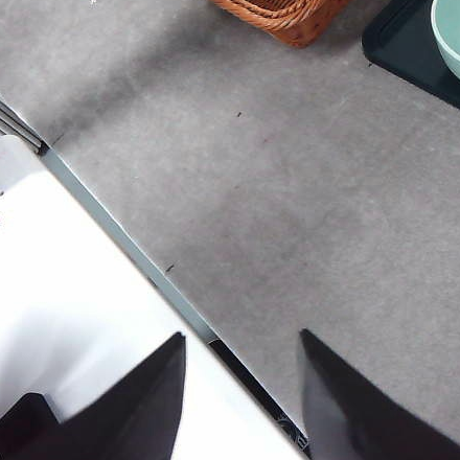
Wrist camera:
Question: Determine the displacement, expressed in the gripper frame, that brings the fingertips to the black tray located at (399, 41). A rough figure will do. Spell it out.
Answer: right by one hundred thirty-seven millimetres, then up by seventy-nine millimetres, then forward by three hundred thirty-two millimetres

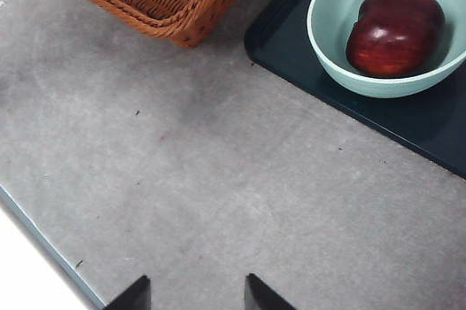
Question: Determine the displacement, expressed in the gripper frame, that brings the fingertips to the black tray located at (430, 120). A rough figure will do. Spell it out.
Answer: right by one hundred seventy-eight millimetres, then up by thirteen millimetres, then forward by two hundred millimetres

